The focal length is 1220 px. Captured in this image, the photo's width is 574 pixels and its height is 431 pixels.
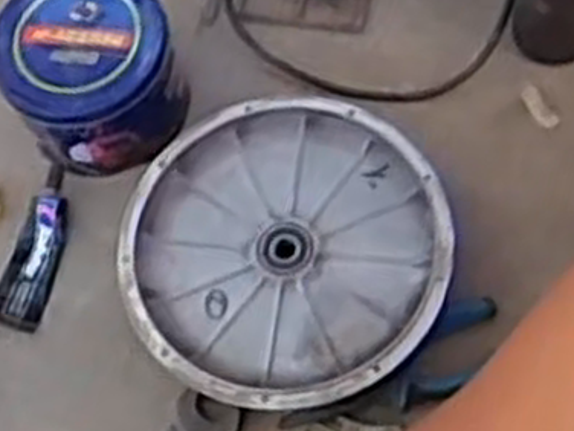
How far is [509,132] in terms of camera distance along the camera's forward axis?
0.838 meters

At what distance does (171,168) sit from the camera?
0.820 m

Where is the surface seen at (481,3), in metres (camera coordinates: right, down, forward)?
(0.140, -0.152, 0.873)

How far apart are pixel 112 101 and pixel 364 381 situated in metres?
0.249

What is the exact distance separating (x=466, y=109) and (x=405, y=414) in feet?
0.725

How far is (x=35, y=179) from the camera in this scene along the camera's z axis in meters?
0.872

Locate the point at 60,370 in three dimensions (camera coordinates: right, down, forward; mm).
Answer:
(-150, 102, 810)

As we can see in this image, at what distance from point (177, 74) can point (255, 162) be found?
0.116 meters

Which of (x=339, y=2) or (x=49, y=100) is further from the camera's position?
(x=339, y=2)

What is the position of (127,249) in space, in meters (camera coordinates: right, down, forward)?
(-0.104, 0.022, 0.796)

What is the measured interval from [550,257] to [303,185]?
0.554ft

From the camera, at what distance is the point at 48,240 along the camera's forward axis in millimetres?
844

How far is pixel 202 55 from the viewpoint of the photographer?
903mm

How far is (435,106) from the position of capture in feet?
2.780

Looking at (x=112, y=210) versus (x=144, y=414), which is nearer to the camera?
(x=144, y=414)

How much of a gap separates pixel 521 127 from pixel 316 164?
5.72 inches

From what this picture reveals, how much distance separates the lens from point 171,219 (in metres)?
0.812

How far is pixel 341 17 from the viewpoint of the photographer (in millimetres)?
885

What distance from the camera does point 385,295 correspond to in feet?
2.522

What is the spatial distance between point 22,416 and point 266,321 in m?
0.175
